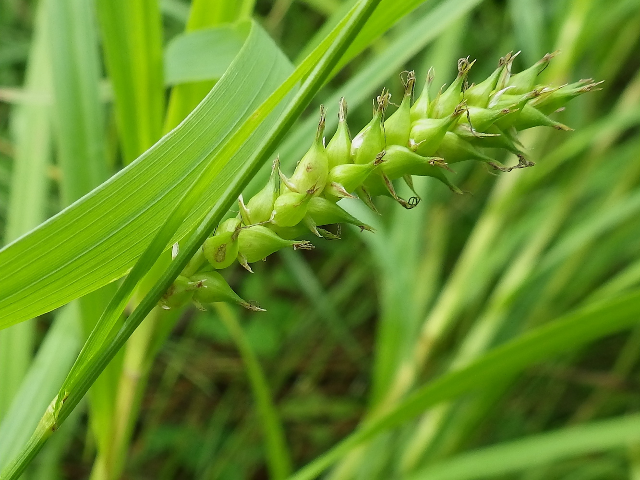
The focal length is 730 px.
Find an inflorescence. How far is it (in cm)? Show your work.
Pixel: (374, 165)
Endpoints: (160, 303), (598, 82)
Span in pixels = √((598 − 160)² + (303 − 82)²) = 491 px
True span ≈ 4.5 cm
Depth = focal length × true span / span in pixels = 730 × 4.5 / 491 = 6.7 cm
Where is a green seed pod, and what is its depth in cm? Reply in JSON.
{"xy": [313, 164], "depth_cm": 6.5}
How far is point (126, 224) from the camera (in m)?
0.066
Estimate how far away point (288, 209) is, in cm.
6.5
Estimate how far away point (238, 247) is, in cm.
6.6
